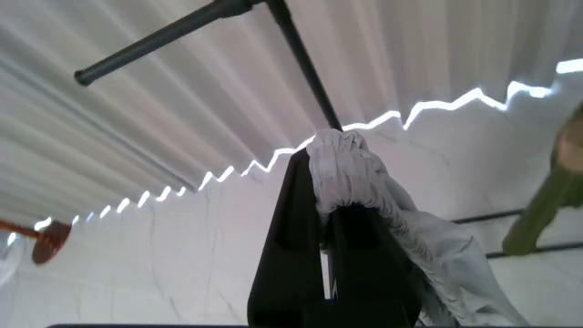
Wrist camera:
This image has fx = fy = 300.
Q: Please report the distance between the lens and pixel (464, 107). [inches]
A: 54.1 in.
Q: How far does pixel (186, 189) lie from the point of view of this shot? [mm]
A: 1855 mm.
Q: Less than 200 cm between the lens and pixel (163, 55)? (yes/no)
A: Yes.
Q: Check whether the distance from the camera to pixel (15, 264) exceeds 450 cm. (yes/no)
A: No.
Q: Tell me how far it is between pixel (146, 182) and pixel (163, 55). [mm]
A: 990 mm.
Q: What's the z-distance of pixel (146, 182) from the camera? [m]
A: 1.841 m.
